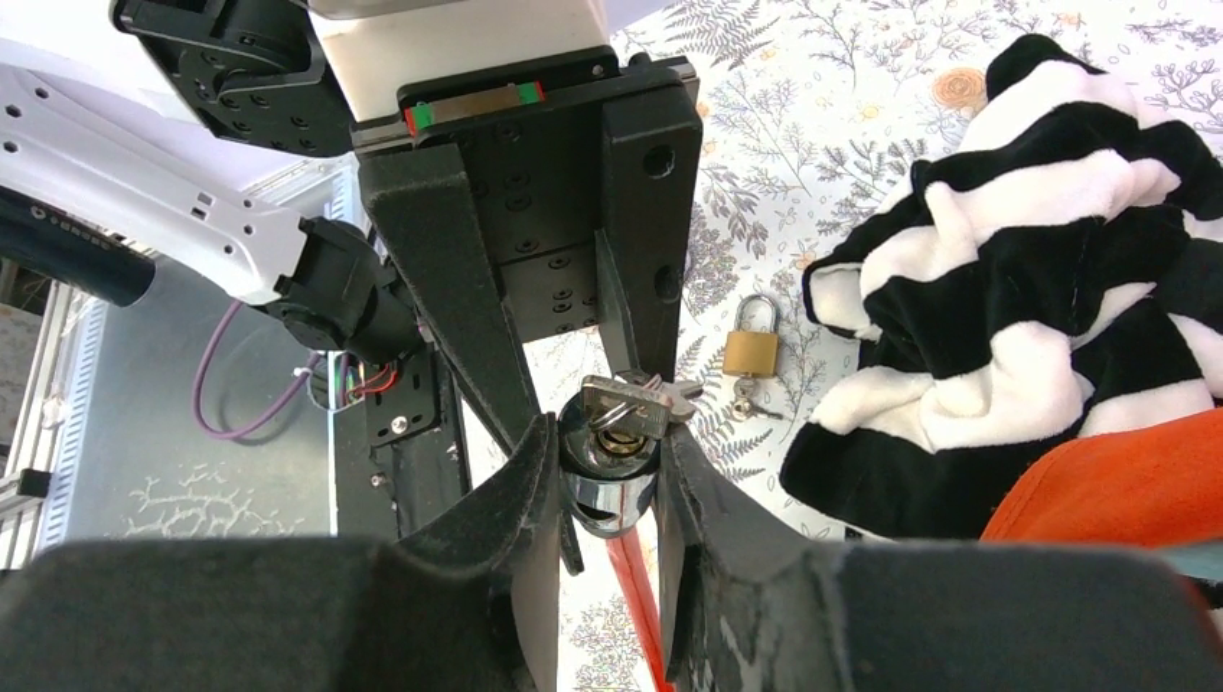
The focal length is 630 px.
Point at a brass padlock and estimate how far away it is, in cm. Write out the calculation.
Pixel: (749, 361)
Edges: (730, 333), (778, 339)
Apparent size = sqrt((778 - 730)**2 + (339 - 333)**2) = 48 px
Physical size ~ 3.5 cm
Distance = focal length * physical size / apparent size = 630 * 3.5 / 48 = 45.9 cm
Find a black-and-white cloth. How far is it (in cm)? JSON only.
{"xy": [1021, 287], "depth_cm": 30.8}
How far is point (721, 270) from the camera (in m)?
0.490
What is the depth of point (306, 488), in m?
0.547
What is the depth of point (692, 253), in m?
0.505
